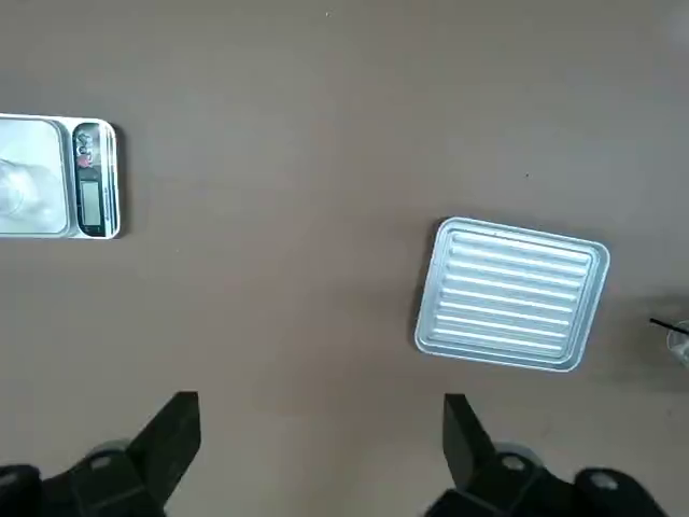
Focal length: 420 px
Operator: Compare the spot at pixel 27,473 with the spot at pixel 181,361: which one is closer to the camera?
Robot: the spot at pixel 27,473
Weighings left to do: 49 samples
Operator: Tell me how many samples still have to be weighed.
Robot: There are 49 samples left to weigh.
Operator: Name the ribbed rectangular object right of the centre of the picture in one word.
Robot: Tray
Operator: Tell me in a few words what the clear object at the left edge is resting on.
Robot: On a digital scale
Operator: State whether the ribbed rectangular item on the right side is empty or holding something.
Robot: It is empty.
